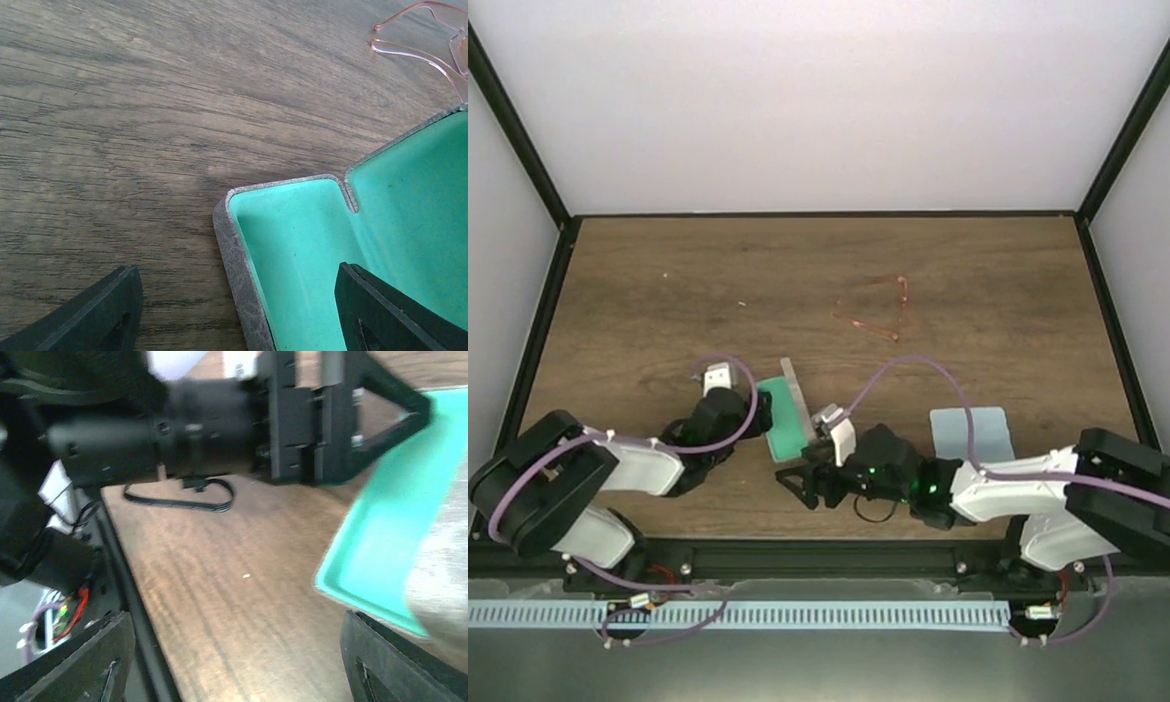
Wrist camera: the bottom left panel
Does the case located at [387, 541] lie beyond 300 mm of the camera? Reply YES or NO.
NO
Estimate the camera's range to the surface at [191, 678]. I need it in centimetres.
20.4
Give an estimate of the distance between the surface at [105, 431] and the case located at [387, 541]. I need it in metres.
0.173
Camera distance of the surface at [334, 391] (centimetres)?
12.8
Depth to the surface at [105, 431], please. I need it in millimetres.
139
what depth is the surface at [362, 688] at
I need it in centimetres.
8.4
